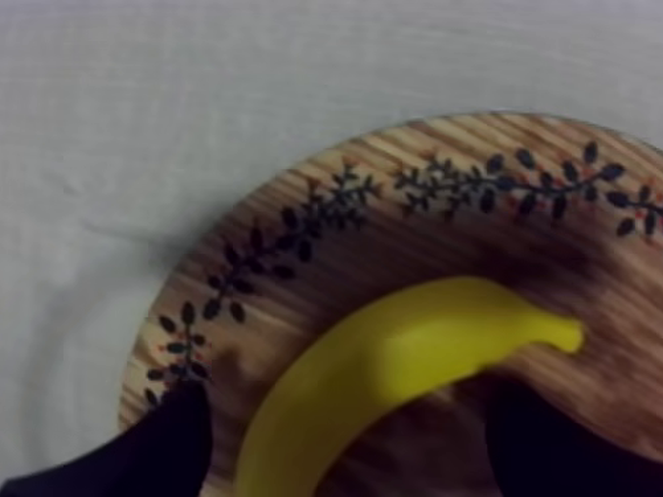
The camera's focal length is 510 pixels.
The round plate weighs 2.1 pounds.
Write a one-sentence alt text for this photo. A yellow banana lies on a round wood-patterned plate with a leafy border, with dark gripper fingers at the bottom of the view.
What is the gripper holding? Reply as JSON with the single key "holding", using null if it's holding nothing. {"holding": null}
What's farther from the viewpoint: the board located at (635, 331) or point (105, 42)? Answer in a sentence. Out of the board located at (635, 331) and point (105, 42), the one further from the camera is point (105, 42).
Need to know the nearer one: point (121, 213) or point (432, 196). Answer in a sentence. Of point (432, 196) and point (121, 213), the one nearer the lens is point (432, 196).
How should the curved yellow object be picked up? Grip it gently across its middle so that it doesn't slip or get squashed.
Distance, the board located at (635, 331) to the banana located at (397, 365)? Answer in a sentence. The 3D distance between the board located at (635, 331) and the banana located at (397, 365) comes to 0.091 m.
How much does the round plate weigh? 2.1 pounds
Work out how far point (661, 427) is from the camera's viewpoint. Tell me briefly. In camera coordinates, point (661, 427) has a depth of 0.165 m.
